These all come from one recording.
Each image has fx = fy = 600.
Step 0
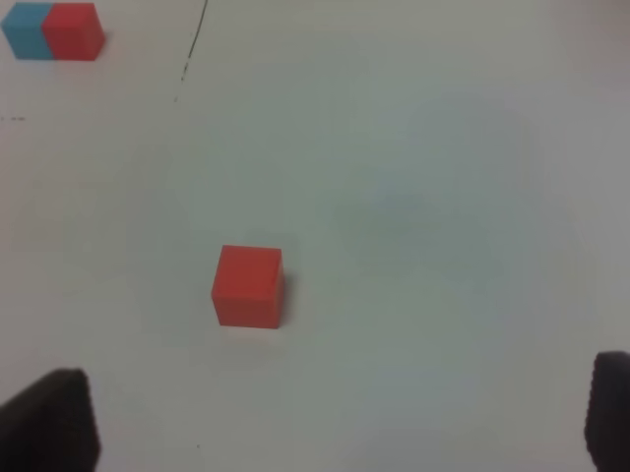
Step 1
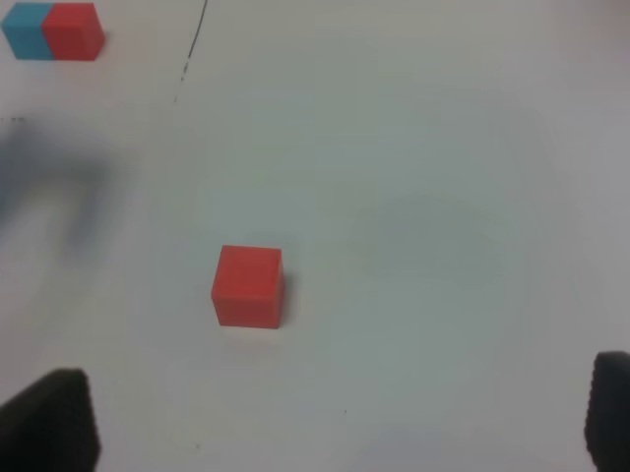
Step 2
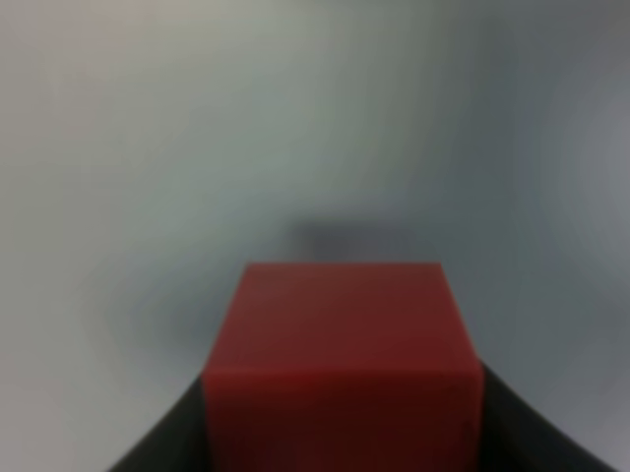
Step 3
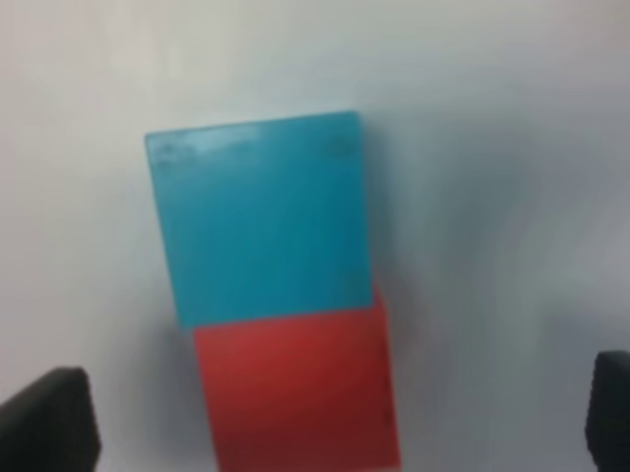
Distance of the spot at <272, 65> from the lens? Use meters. About 0.138 m.
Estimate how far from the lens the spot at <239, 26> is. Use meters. About 0.136 m.
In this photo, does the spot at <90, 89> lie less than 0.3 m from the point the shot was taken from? Yes.
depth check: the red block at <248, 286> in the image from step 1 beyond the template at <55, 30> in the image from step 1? No.
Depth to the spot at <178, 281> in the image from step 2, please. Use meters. About 0.161 m.
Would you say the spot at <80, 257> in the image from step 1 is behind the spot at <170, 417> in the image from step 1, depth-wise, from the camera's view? Yes.
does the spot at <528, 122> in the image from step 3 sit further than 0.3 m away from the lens No.
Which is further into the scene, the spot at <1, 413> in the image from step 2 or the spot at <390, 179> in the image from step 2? The spot at <1, 413> in the image from step 2.
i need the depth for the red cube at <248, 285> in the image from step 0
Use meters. About 0.324 m.
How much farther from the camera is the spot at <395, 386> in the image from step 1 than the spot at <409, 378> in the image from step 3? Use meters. 0.179 m.
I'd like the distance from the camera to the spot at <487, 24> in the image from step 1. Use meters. About 0.577 m.
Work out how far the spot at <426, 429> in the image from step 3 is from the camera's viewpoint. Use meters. About 0.163 m.
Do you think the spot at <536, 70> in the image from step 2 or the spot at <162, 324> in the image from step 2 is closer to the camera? The spot at <536, 70> in the image from step 2.
